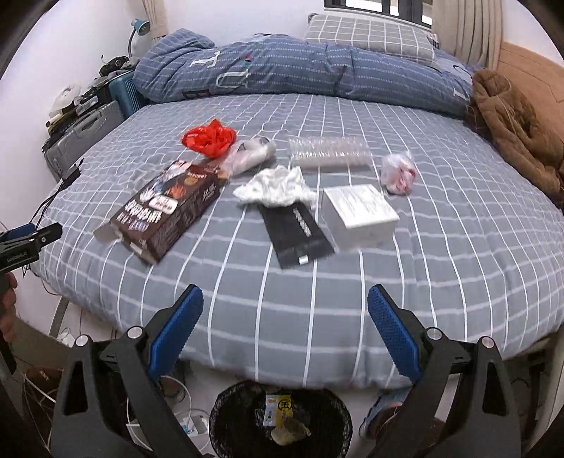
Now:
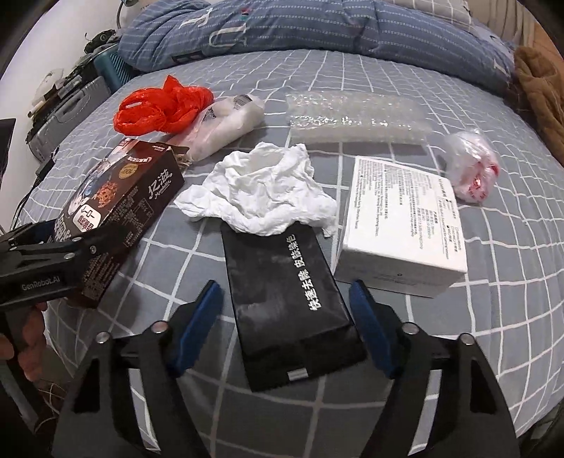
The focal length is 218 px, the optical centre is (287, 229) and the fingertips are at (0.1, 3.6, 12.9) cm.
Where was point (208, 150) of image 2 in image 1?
[243, 169]
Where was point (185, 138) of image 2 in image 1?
[223, 161]
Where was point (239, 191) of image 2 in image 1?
[269, 187]
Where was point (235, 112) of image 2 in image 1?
[261, 148]
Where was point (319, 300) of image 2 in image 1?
[311, 232]
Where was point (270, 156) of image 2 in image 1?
[283, 172]
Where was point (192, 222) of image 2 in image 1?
[240, 205]
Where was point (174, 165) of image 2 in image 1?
[217, 181]
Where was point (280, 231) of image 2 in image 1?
[290, 204]
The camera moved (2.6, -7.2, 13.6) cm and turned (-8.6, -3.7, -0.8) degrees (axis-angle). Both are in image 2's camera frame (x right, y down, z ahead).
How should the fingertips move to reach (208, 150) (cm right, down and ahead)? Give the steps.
Same point in image 1: (243, 169)
Lens distortion: too large to triangulate
Estimated depth ≈ 18.4 cm
Right of the camera ≈ -7.4 cm
Down from the camera ≈ -7.4 cm
From the fingertips = (right, down, depth) - fingertips = (-7.4, -7.4, 18.4) - (0.1, 3.6, 12.9) = (-7.5, -11.0, 5.5) cm
If I closed now, would that point be between the fingertips? no
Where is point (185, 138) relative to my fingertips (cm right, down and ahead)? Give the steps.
Same point in image 1: (223, 161)
Lens distortion: too large to triangulate
Estimated depth ≈ 20.1 cm
Right of the camera ≈ -11.0 cm
Down from the camera ≈ -9.8 cm
From the fingertips = (right, down, depth) - fingertips = (-11.0, -9.8, 20.1) - (0.1, 3.6, 12.9) = (-11.1, -13.4, 7.2) cm
If I closed now, would that point be between the fingertips? no
